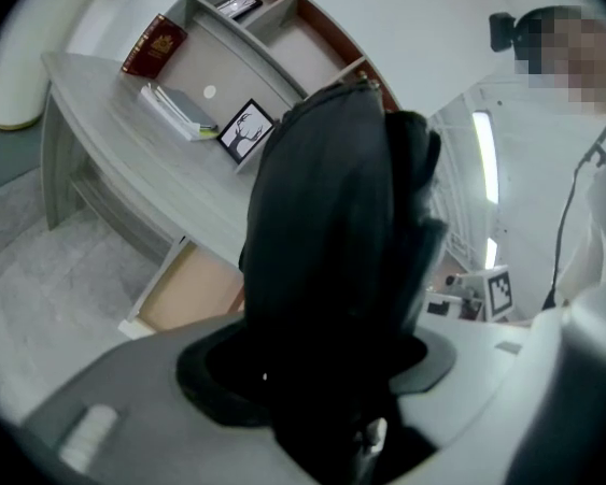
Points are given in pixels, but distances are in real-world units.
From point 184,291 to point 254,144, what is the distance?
518 mm

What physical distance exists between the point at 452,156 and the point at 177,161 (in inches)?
140.18

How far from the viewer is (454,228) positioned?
11.796ft

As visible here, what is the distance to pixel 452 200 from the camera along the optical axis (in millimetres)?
2901

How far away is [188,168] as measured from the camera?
31.9 centimetres

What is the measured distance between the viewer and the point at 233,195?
41.5 centimetres

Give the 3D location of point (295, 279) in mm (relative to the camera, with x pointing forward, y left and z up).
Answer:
(72, 3, -17)

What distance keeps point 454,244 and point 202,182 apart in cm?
660.4

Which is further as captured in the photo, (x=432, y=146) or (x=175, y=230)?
(x=175, y=230)

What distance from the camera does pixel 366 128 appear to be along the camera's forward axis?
5.9cm

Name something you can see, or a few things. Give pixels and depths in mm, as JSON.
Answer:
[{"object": "black folded fabric umbrella", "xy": [337, 225], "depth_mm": 68}]

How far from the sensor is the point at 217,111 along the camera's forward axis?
463mm

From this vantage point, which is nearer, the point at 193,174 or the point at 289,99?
the point at 193,174

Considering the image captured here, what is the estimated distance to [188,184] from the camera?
0.30m

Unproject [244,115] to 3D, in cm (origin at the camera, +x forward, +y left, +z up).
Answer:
(47.3, 21.7, 45.7)

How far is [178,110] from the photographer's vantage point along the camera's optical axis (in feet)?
1.07

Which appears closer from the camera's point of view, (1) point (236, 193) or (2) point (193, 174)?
(2) point (193, 174)

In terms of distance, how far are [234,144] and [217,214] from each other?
0.37 metres
